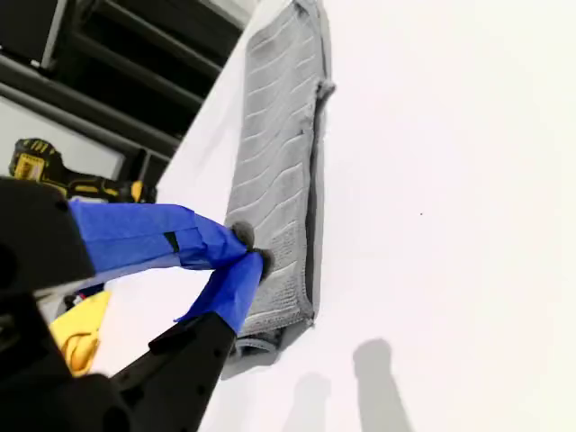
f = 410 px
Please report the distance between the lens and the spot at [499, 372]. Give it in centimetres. 11.5 centimetres
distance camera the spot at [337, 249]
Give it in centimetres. 21.8 centimetres
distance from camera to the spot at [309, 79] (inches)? 12.6 inches
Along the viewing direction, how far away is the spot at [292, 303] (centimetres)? 22.6 centimetres
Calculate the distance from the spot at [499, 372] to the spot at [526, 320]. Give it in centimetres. 1.6 centimetres
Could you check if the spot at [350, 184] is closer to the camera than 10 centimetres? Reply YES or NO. NO
